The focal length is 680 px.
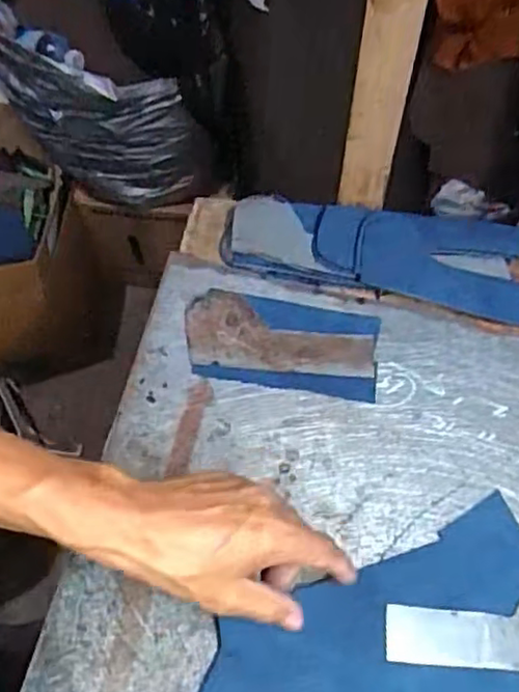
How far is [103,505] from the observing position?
1.136ft

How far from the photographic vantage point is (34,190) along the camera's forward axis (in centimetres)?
151.8

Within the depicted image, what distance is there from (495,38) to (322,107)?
1.027 feet

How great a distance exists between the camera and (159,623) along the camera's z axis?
1.356ft

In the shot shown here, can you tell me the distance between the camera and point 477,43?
121.3 centimetres

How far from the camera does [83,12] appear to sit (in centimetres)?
126.8

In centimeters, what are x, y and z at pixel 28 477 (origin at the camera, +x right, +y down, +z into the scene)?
(-11.9, 6.8, 34.0)

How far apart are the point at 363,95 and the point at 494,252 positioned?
163 mm

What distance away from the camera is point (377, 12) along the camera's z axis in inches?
17.79

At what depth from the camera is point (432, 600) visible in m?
0.422

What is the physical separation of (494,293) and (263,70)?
2.967 ft

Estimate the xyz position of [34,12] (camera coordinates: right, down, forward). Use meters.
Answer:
(-0.415, -0.610, 1.275)

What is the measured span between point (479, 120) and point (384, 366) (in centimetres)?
95.7

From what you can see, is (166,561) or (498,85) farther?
(498,85)

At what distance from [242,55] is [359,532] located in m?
1.070

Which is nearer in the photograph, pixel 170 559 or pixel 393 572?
pixel 170 559

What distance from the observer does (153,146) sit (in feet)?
4.330

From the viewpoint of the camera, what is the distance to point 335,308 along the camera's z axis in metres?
0.535

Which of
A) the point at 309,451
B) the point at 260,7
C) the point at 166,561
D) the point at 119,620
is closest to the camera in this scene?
the point at 166,561

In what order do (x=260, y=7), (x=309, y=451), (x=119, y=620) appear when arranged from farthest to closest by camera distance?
1. (x=260, y=7)
2. (x=309, y=451)
3. (x=119, y=620)

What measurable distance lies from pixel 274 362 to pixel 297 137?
3.082 feet

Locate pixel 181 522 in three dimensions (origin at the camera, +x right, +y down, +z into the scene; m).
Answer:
(-0.042, 0.095, 0.354)

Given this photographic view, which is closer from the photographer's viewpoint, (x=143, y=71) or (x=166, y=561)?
(x=166, y=561)
